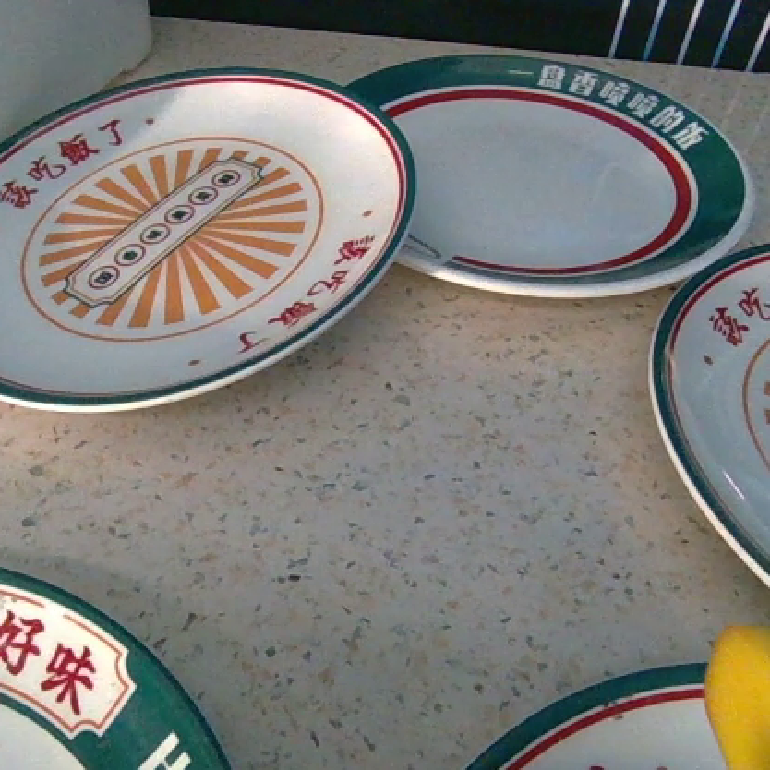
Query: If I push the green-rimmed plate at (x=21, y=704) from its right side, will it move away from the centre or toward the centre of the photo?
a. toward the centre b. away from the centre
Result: b
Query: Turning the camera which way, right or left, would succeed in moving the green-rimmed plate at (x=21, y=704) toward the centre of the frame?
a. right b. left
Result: b
